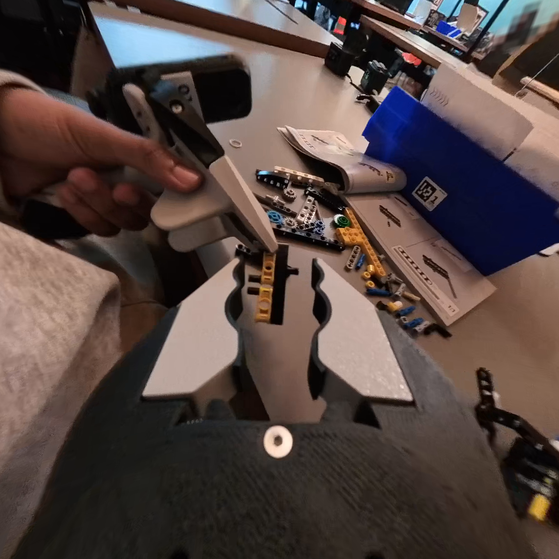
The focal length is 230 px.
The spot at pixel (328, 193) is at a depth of 30.1 centimetres.
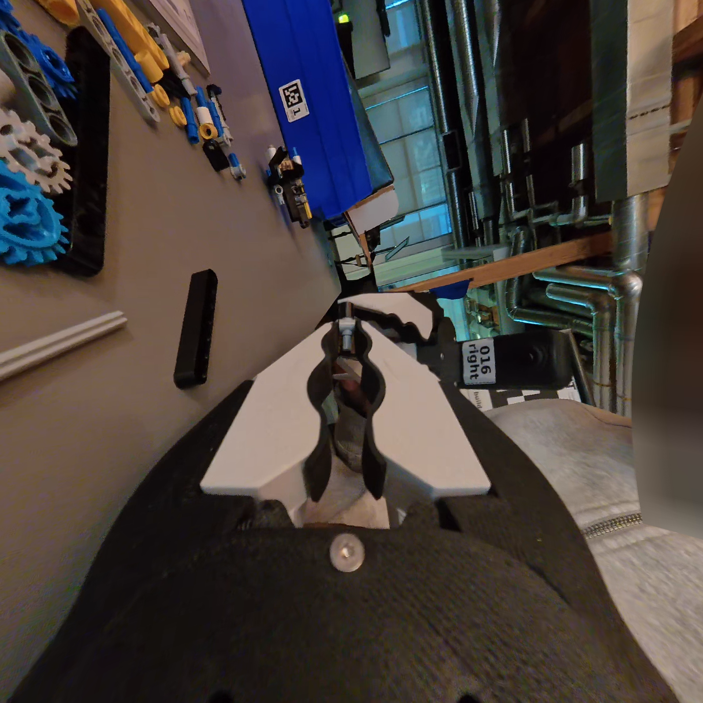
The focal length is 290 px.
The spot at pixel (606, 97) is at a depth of 203.0 centimetres.
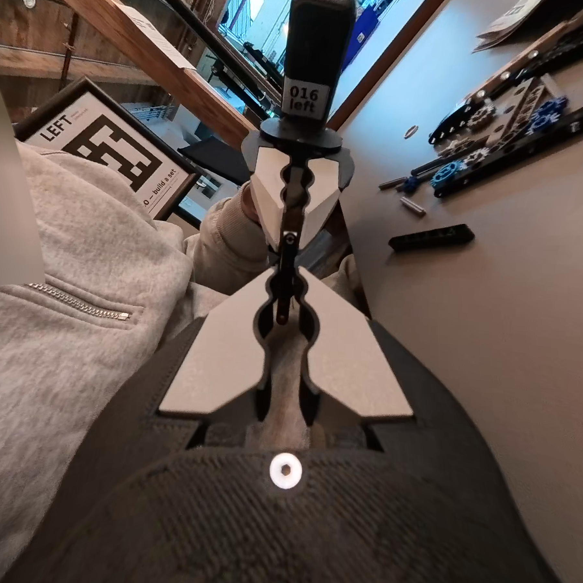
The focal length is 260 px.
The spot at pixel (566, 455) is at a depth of 7.4 centimetres.
